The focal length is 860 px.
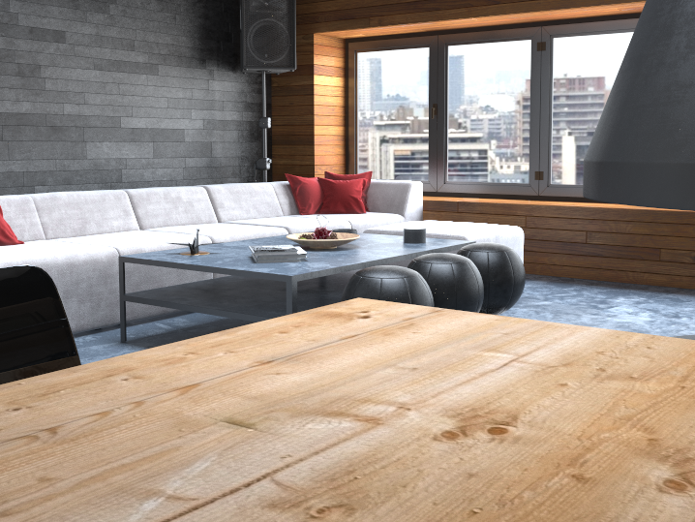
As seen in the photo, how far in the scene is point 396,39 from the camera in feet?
24.6

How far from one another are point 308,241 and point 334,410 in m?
3.62

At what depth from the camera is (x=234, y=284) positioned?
4.59 meters

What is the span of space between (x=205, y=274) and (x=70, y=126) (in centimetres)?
192

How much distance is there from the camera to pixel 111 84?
6.45 metres

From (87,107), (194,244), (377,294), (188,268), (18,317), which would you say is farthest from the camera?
(87,107)

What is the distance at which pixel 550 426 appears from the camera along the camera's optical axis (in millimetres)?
761

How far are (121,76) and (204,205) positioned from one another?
1.34 metres

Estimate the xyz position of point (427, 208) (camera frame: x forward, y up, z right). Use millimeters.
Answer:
(6980, 428, 653)

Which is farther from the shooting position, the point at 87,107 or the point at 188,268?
the point at 87,107

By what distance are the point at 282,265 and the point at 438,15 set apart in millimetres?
3589

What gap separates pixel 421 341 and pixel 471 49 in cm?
636

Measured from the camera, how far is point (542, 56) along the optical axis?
264 inches

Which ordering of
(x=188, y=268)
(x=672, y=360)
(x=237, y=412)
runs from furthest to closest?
1. (x=188, y=268)
2. (x=672, y=360)
3. (x=237, y=412)

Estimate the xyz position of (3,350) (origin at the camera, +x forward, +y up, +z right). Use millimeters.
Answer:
(1033, -104, -405)

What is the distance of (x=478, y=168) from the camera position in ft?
23.6

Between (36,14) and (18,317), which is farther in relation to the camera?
(36,14)

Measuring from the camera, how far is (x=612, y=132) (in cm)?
183

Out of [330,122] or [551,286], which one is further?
[330,122]

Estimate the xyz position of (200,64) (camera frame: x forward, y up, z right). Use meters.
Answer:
(7.14, 1.64, -1.22)

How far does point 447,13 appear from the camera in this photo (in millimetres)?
6667

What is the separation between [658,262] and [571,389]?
17.6 ft

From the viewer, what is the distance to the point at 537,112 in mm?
6785
